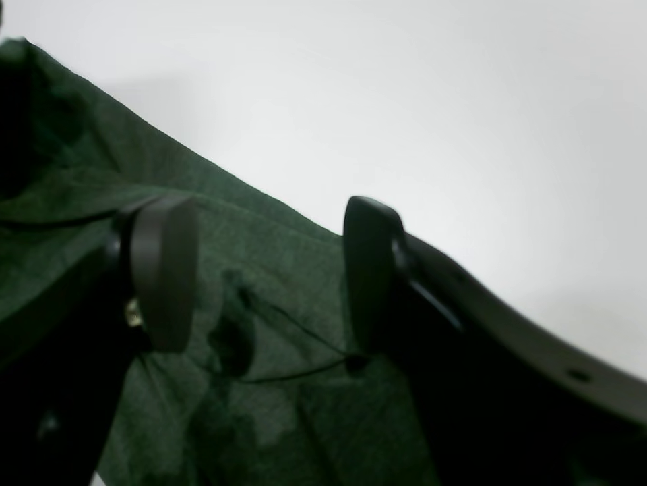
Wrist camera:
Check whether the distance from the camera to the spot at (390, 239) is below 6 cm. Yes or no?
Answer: no
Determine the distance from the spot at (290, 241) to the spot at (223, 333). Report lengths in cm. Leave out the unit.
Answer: 6.4
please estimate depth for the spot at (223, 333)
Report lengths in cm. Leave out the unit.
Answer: 20.3
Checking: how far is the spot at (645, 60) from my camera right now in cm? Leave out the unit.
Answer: 20.0
